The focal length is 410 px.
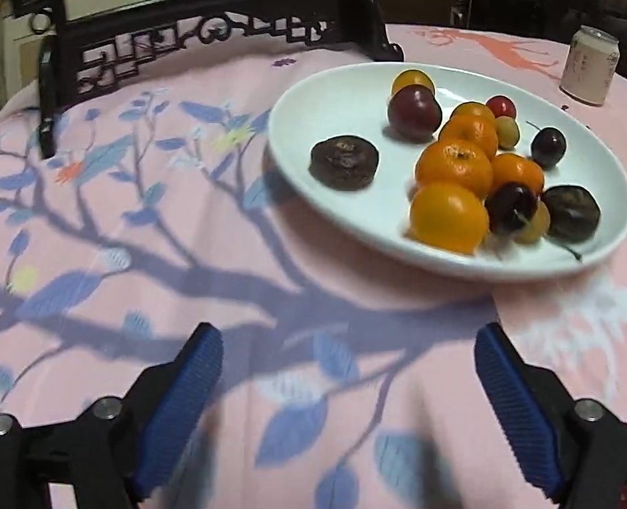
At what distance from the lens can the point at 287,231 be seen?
22.8 centimetres

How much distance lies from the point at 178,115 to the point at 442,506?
0.328 meters

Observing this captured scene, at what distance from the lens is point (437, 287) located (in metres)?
0.202

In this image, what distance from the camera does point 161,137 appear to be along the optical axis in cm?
29.9

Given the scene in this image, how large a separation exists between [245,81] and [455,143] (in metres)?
0.246

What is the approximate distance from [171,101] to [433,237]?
271 mm

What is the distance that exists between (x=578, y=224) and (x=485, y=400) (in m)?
0.119

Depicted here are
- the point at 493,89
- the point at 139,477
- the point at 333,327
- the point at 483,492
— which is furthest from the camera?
the point at 493,89

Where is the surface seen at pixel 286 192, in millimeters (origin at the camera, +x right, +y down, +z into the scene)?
(-17, -38, 251)

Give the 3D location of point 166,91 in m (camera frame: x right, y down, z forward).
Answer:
(-0.145, -0.154, 0.354)

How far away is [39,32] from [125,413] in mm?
383

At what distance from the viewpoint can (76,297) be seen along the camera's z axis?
194 mm

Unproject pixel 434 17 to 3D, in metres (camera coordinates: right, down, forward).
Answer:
(0.345, -0.687, 1.006)

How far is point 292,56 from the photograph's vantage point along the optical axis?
0.427 metres

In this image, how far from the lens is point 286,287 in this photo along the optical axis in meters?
0.202

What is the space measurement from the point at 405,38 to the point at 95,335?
52.3cm

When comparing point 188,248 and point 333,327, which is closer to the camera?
point 333,327

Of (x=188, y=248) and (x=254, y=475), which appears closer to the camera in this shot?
(x=254, y=475)

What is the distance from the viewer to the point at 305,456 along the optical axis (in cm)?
14.3

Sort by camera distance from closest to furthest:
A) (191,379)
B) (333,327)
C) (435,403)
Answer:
1. (191,379)
2. (435,403)
3. (333,327)

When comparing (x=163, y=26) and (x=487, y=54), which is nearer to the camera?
(x=163, y=26)

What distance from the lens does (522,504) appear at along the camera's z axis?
4.87 inches

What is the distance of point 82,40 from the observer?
1.017 feet
